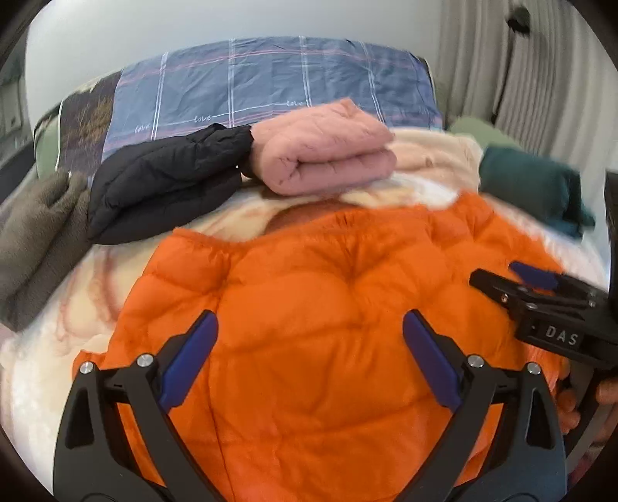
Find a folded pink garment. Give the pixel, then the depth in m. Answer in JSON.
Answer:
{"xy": [325, 158], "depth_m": 0.306}

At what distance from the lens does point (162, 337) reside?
11.0cm

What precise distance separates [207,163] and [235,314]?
0.707 ft

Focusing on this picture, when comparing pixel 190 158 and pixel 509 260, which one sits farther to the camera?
pixel 190 158

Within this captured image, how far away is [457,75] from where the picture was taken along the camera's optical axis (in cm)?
96.2

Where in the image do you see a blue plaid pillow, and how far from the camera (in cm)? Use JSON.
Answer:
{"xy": [270, 77], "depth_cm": 77.3}

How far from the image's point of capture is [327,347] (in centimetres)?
11.8

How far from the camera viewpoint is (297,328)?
0.125 m

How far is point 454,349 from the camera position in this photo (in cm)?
7.7

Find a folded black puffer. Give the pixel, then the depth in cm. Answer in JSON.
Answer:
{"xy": [166, 185], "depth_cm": 24.4}

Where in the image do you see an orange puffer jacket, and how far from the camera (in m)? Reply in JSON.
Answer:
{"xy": [317, 309], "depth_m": 0.132}

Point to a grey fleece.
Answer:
(35, 239)

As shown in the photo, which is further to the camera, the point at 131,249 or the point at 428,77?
the point at 428,77

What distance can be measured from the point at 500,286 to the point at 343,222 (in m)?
0.128

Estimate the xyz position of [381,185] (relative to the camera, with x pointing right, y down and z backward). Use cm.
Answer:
(11.6, -9.7, -35.8)

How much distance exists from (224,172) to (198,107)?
0.700 m

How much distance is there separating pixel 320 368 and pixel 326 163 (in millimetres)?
275

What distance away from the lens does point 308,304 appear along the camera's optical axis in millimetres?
135

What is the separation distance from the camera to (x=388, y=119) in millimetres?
891

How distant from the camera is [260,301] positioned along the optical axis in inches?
5.43

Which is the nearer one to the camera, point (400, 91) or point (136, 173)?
point (136, 173)

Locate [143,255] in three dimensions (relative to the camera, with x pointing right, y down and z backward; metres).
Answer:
(-0.194, 0.010, -0.231)
